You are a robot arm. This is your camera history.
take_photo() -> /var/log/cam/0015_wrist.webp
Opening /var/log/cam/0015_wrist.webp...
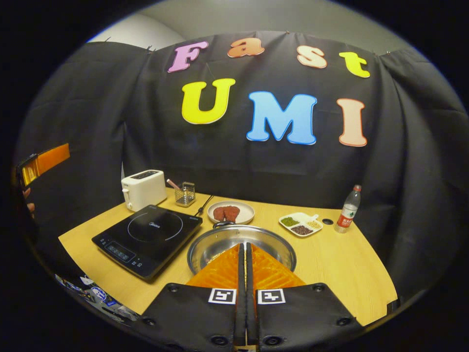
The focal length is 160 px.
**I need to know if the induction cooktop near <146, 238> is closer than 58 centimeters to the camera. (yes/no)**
Yes.

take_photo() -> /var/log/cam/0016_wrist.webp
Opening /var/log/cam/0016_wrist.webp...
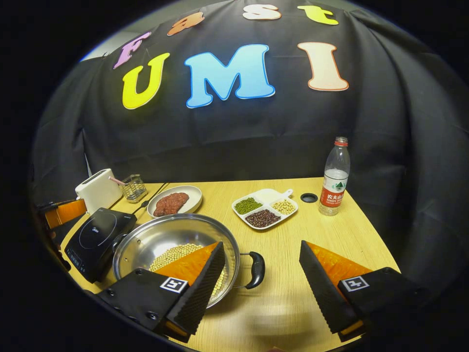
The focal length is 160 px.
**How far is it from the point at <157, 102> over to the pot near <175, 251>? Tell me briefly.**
69.2 centimeters or so.

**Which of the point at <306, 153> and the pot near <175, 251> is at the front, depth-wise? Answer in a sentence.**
The pot near <175, 251> is the nearer one.

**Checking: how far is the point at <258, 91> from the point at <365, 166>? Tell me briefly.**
Somewhere around 56.2 centimeters.

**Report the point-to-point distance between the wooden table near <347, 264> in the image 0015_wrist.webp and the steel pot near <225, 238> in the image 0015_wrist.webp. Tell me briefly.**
Estimated: 40.7 centimeters.

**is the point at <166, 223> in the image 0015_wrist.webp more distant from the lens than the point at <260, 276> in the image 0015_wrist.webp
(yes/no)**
Yes.

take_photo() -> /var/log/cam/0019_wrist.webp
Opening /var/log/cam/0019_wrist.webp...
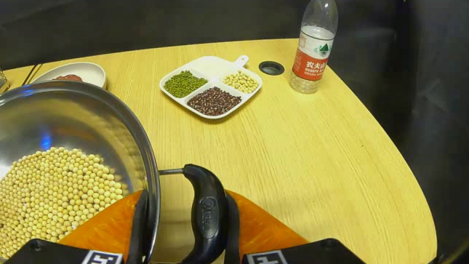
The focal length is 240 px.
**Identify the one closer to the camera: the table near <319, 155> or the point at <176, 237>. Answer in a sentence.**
That's the point at <176, 237>.

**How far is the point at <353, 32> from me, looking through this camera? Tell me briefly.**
60.8 centimeters or so.

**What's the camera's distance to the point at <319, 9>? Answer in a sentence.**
The point at <319, 9> sits about 31.3 centimeters away.

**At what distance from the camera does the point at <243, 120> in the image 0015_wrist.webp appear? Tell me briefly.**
Roughly 78.9 centimeters.

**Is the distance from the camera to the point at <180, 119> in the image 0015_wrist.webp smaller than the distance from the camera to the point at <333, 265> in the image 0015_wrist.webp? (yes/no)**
No.

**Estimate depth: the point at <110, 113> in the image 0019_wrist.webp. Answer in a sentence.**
The point at <110, 113> in the image 0019_wrist.webp sits about 17.4 centimeters away.

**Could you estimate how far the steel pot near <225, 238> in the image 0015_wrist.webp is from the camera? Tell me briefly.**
Roughly 43.8 centimeters from the viewpoint.

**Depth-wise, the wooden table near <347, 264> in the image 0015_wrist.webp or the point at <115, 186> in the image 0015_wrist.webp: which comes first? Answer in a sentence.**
The wooden table near <347, 264> in the image 0015_wrist.webp is nearer.

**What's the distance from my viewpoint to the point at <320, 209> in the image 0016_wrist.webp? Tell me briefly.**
About 37.7 centimeters from the camera.

